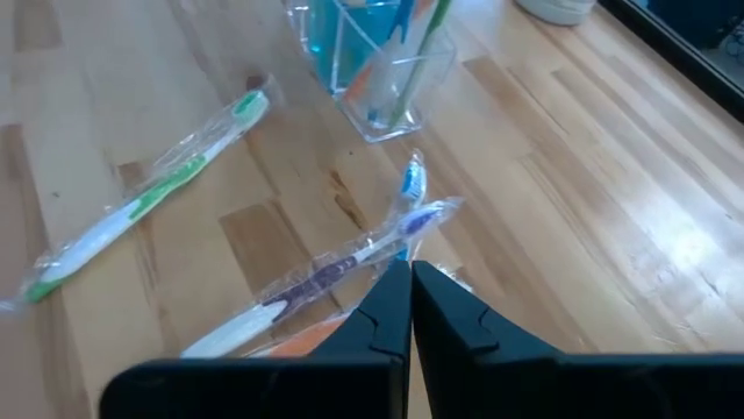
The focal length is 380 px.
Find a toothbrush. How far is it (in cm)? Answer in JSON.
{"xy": [247, 114], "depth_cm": 26.3}
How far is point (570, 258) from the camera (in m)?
0.274
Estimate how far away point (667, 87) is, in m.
0.424
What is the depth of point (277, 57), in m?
0.318
